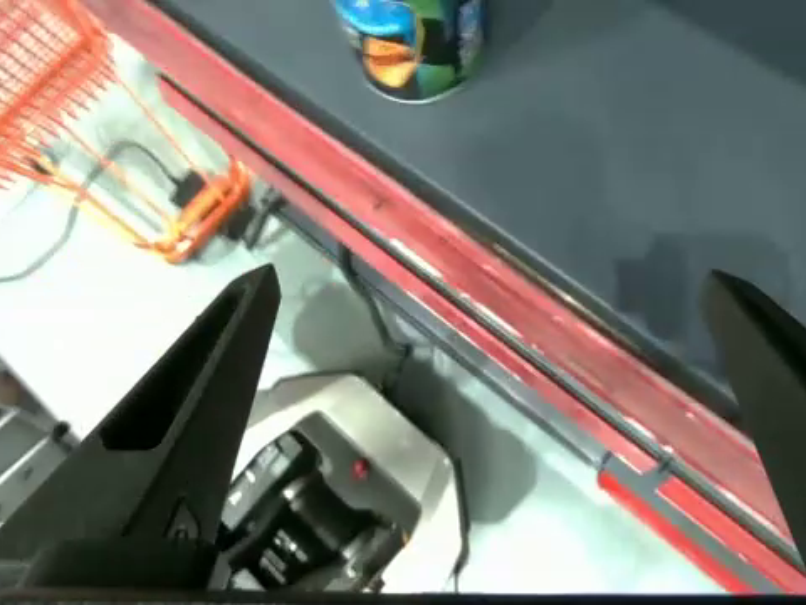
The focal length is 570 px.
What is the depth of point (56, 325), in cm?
137.3
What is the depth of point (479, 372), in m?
1.09
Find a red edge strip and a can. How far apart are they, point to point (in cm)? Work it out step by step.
Red edge strip: at (709, 444), depth ≈ 24.4 cm
Can: at (413, 36), depth ≈ 24.2 cm
Difference across the image ≈ 21.6 cm
Depth difference = 24.4 − 24.2 = 0.2 cm
Straight-line distance = √(difference across the image² + depth difference²) = √(21.6² + 0.2²) = 21.6 cm
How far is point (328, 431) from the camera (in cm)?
109.6
